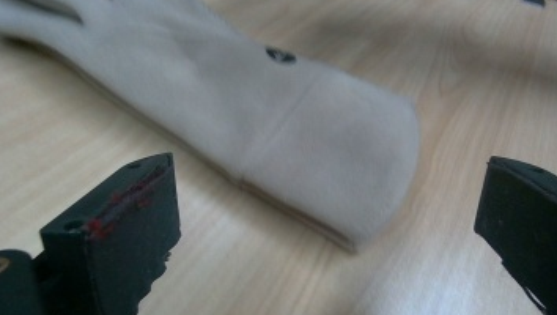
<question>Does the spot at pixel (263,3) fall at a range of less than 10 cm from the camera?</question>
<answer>no</answer>
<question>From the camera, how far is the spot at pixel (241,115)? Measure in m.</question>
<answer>0.153 m</answer>
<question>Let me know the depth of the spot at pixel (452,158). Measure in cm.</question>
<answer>17.6 cm</answer>
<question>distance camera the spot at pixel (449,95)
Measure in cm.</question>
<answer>21.0 cm</answer>
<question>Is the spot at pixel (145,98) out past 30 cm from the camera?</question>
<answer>no</answer>
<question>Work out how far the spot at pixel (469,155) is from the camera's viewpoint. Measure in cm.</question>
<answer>17.8 cm</answer>
